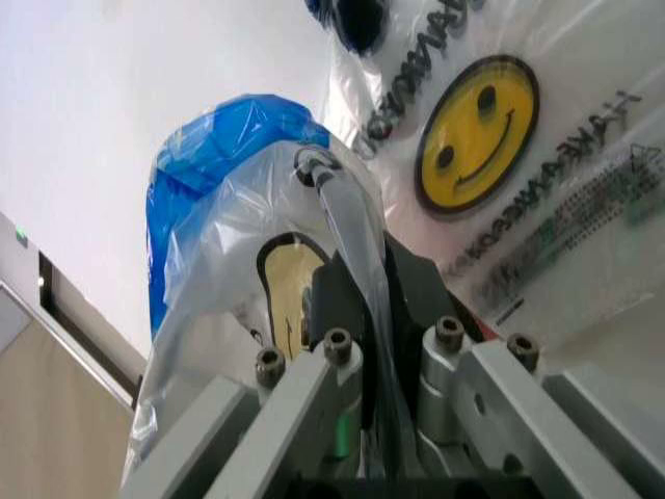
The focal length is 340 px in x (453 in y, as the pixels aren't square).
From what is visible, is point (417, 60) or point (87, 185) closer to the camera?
point (417, 60)

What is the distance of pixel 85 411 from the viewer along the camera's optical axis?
1.635m

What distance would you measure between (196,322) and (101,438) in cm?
187.8

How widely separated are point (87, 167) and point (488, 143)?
25.89 inches

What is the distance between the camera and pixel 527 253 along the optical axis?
1.153 ft

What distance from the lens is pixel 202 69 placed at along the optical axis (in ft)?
1.451

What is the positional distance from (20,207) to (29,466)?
1.205 meters

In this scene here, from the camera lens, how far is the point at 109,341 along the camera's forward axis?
139.15 inches

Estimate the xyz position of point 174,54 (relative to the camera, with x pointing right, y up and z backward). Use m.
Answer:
(-0.210, 0.200, -0.449)

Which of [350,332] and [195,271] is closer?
[350,332]

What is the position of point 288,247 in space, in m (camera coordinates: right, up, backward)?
(-0.020, 0.002, -0.162)

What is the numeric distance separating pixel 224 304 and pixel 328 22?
0.818 ft

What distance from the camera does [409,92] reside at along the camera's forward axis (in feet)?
1.118

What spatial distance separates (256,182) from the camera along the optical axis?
0.539ft

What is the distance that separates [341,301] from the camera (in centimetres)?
10.5

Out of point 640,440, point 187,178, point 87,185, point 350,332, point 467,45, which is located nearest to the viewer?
point 640,440

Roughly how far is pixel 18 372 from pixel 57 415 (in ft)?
0.744

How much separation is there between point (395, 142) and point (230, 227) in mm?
233

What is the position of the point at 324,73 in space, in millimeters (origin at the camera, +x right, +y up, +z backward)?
(-7, 155, -386)

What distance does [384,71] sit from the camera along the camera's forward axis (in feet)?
1.112

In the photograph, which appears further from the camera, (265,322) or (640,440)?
(265,322)

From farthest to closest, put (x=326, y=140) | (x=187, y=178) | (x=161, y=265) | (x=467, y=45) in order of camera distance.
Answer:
(x=467, y=45), (x=161, y=265), (x=187, y=178), (x=326, y=140)

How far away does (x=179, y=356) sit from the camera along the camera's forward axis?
212 millimetres
